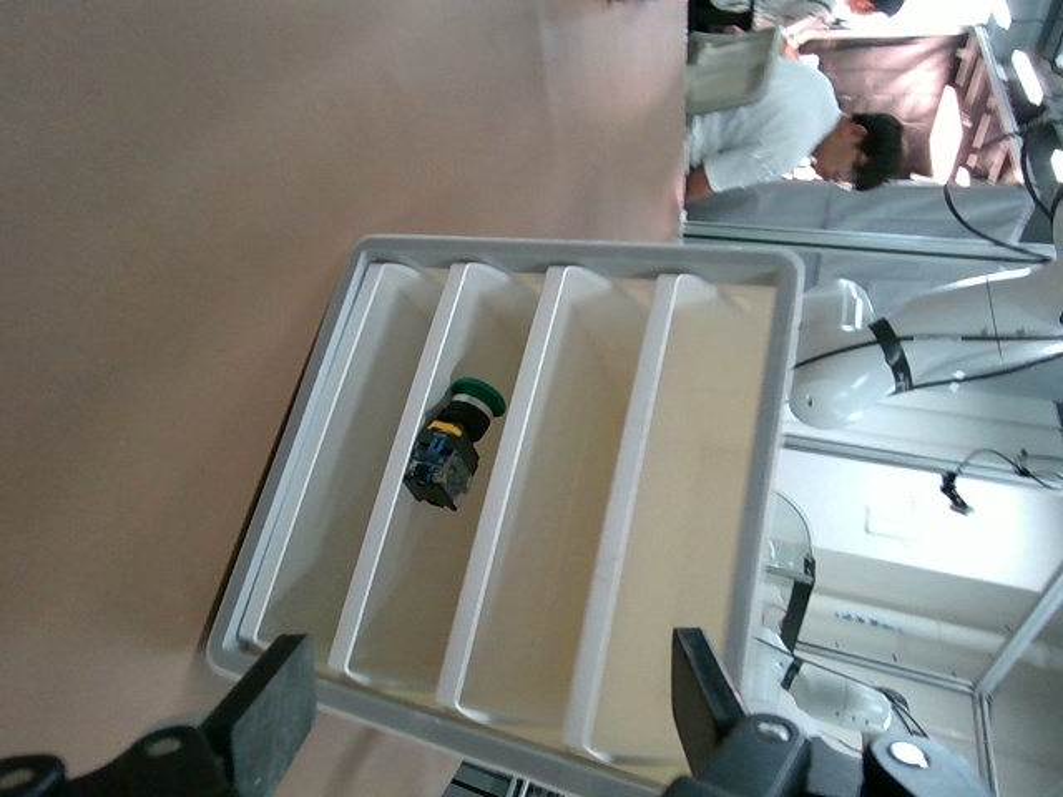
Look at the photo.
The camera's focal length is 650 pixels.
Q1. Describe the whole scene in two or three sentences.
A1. A pale divided tray sits on a tan surface, with a small push-button switch with a green cap lying in one of its long compartments. The dark jaws of a gripper reach in from the bottom edge. On the right, white robot arms, metal framing and a person in a light-coloured shirt appear in the background, turned sideways.

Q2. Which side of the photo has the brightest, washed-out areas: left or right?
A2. The right side

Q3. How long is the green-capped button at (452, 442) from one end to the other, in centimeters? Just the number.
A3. 8.3

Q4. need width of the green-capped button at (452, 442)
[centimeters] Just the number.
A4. 3.8

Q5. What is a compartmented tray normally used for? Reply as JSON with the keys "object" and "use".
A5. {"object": "compartmented tray", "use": "sorting and storing small items separately"}

